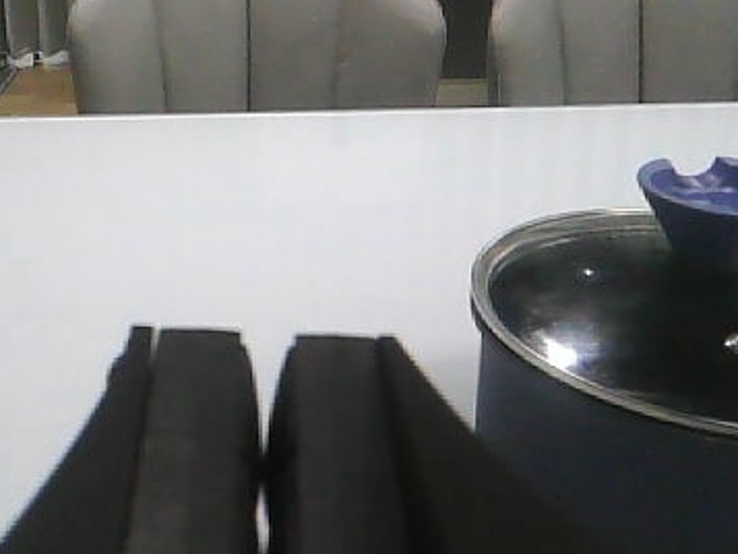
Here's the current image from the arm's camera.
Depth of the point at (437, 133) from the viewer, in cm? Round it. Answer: 86
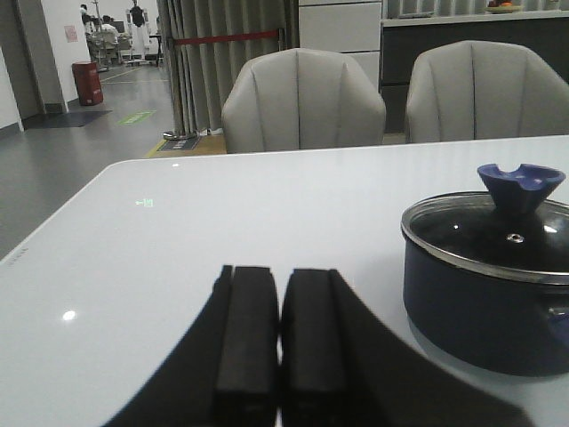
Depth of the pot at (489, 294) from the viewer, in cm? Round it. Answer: 30
